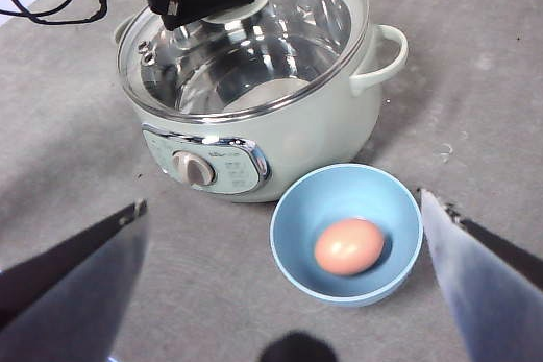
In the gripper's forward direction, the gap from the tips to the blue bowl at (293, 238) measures 22 centimetres.
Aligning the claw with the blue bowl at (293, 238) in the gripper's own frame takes 0 centimetres to the right and 16 centimetres down.
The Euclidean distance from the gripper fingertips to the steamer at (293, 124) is 24 centimetres.
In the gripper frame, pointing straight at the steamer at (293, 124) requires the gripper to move down.
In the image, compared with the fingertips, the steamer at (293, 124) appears higher.
